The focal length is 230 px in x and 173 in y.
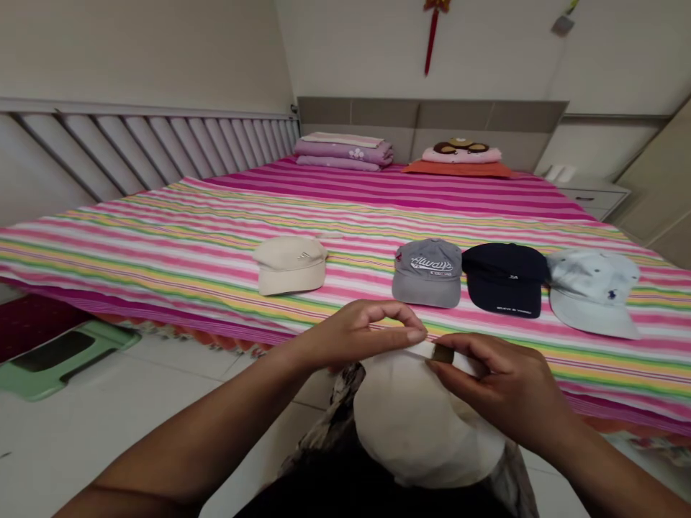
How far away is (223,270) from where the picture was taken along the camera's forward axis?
0.606m

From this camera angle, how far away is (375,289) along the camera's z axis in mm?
530

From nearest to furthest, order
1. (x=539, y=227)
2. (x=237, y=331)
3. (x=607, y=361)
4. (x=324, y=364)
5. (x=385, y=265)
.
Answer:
1. (x=324, y=364)
2. (x=607, y=361)
3. (x=385, y=265)
4. (x=237, y=331)
5. (x=539, y=227)

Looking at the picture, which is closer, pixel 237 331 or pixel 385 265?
pixel 385 265

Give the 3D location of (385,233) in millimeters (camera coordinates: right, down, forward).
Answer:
(142, -117, 762)

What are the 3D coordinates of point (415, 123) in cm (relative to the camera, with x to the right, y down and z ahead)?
(55.3, -140.7, 172.4)

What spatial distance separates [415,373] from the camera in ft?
0.653

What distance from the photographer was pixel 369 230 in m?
0.788

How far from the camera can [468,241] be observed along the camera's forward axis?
67.9cm

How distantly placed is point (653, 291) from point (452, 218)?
60.2 centimetres

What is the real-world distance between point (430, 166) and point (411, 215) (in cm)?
93.5

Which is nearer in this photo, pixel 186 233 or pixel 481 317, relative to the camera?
pixel 481 317

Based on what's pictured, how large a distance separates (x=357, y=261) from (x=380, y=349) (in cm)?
47.4

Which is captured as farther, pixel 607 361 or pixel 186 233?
pixel 186 233

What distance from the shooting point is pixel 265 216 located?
903 millimetres

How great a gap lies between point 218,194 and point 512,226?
1.299m

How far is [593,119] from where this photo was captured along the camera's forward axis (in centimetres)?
132.5

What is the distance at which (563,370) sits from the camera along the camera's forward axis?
0.349 m

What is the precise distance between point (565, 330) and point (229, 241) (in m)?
0.905

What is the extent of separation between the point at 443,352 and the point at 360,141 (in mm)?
1866

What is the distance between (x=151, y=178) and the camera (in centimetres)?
121.3

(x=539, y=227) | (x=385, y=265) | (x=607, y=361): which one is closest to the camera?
(x=607, y=361)

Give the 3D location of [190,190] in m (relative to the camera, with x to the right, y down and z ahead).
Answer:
(-0.733, -0.441, 1.203)
